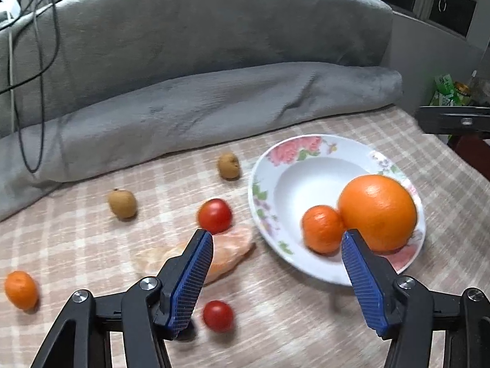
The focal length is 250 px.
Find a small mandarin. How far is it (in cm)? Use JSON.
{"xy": [322, 228], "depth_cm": 19.0}
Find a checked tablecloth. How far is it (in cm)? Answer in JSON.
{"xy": [303, 359], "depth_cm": 14.4}
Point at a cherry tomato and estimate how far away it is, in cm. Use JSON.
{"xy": [214, 215], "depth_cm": 20.5}
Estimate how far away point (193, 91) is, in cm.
27.4
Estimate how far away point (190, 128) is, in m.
0.276
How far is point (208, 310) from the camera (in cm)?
15.1
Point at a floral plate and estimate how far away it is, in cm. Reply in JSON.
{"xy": [315, 163], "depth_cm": 28.0}
